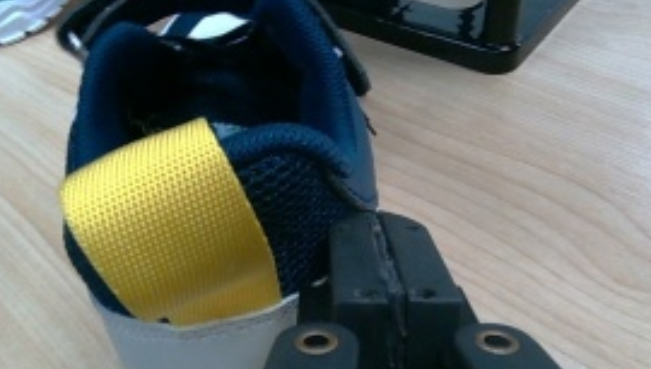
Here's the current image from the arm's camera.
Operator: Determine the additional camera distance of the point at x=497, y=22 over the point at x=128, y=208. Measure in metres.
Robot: about 0.175 m
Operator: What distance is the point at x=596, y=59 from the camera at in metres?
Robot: about 0.267 m
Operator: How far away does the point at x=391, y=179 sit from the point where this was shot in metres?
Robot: about 0.221 m
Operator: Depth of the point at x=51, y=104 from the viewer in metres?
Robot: about 0.289 m
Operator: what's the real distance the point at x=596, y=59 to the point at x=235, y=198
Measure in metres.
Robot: about 0.247 m
